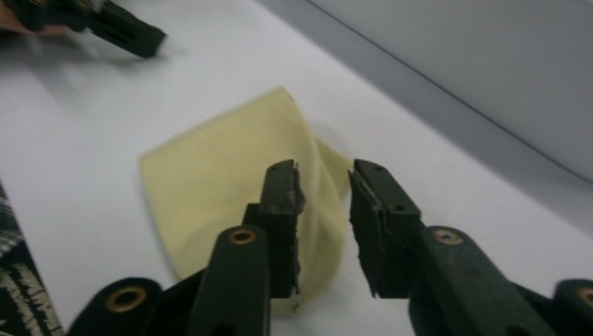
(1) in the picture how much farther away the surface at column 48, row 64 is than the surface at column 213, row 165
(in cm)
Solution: The distance from the camera to the surface at column 48, row 64 minus the distance to the surface at column 213, row 165 comes out to 5.3 cm.
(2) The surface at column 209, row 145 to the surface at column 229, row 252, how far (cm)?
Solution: Taking depth into account, the surface at column 209, row 145 and the surface at column 229, row 252 are 12.2 cm apart.
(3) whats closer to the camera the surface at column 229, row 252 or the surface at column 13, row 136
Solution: Checking the surface at column 229, row 252 against the surface at column 13, row 136, the one with less depth is the surface at column 229, row 252.
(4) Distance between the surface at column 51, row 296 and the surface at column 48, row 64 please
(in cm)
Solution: distance from the surface at column 51, row 296 to the surface at column 48, row 64 is roughly 16.6 cm
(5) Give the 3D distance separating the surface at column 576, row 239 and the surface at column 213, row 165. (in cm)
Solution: In the real scene, the surface at column 576, row 239 and the surface at column 213, row 165 are separated by 18.2 cm, point to point.
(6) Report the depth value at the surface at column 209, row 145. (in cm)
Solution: The surface at column 209, row 145 appears at a camera distance of 17.9 cm.
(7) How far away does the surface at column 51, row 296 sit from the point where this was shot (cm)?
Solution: The surface at column 51, row 296 lies at roughly 14.5 cm from the camera.
